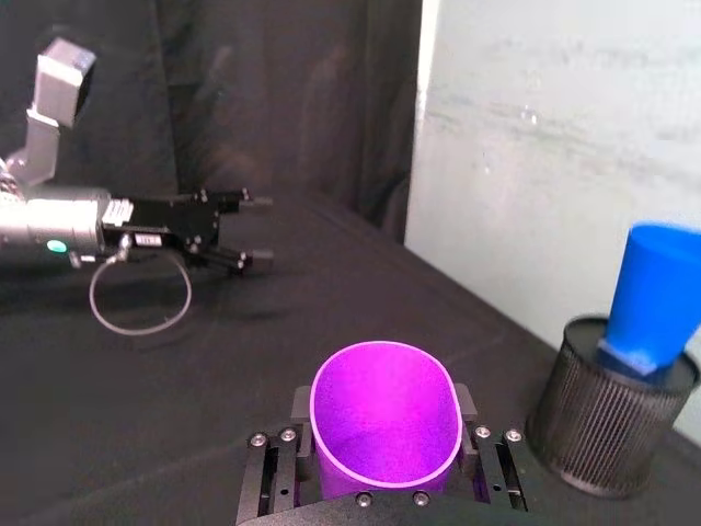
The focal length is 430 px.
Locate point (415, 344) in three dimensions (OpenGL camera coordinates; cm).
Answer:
(6.9, -8.4, -44.9)

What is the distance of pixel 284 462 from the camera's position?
0.129m

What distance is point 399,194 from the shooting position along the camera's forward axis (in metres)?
1.073

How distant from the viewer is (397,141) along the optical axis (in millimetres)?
1002

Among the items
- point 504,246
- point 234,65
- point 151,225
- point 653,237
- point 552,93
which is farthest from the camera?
point 504,246

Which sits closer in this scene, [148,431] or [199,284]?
[148,431]

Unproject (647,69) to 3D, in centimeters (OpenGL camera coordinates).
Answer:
(40.0, 26.0, -57.3)

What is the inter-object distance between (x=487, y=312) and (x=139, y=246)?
0.382 meters

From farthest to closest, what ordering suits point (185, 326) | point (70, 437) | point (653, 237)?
point (185, 326), point (70, 437), point (653, 237)

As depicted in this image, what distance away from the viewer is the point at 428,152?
1015mm

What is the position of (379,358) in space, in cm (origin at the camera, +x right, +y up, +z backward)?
(1.1, -3.6, -16.4)

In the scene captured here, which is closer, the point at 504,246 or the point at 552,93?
the point at 552,93

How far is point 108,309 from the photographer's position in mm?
462

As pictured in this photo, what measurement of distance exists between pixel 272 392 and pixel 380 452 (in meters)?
0.218

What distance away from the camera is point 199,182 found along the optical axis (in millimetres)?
839

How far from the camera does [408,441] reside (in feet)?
0.554

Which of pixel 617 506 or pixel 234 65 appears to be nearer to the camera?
pixel 617 506

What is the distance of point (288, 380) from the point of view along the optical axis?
38.7 cm

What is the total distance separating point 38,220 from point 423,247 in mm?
863

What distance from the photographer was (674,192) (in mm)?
567

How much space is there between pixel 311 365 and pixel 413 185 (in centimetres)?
76.3

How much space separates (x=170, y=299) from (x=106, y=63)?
0.445m

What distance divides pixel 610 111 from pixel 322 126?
0.513 metres
